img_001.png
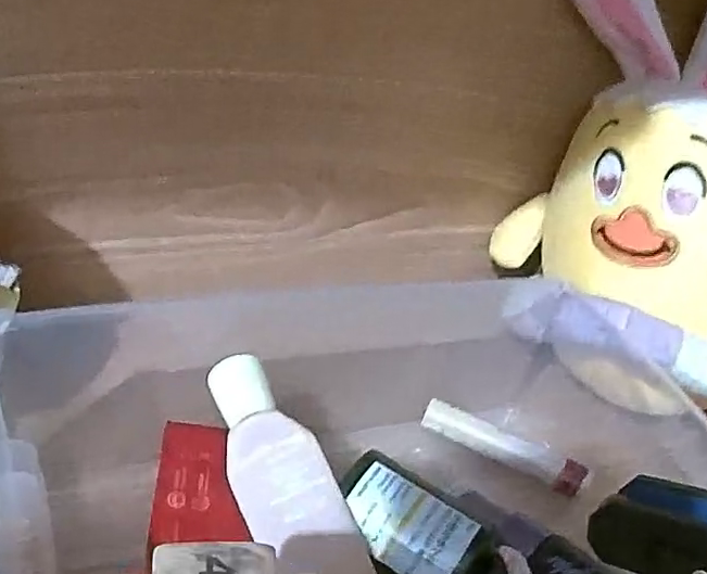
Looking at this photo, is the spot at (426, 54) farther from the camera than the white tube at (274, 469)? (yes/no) yes
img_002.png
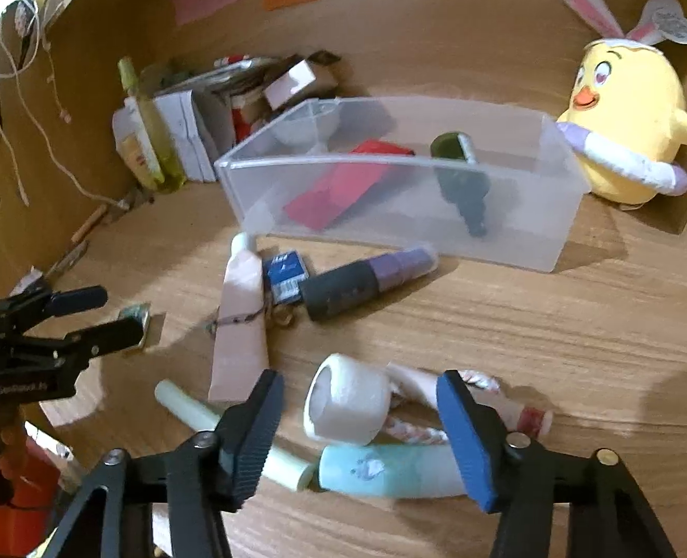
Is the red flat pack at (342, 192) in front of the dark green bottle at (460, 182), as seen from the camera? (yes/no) no
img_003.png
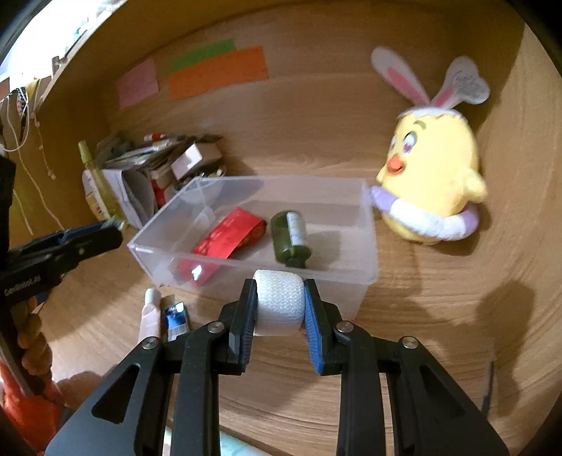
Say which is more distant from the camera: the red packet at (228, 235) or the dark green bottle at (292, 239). the red packet
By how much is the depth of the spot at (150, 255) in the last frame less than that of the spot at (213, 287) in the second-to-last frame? 3.2 centimeters
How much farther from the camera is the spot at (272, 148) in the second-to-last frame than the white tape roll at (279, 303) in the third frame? 17.5 centimeters
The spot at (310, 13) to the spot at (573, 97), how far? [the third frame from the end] 18.0 centimeters
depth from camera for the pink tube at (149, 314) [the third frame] 20.3 centimeters
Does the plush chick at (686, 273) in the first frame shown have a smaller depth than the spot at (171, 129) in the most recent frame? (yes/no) yes
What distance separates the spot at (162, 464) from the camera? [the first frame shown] 21.6 centimeters
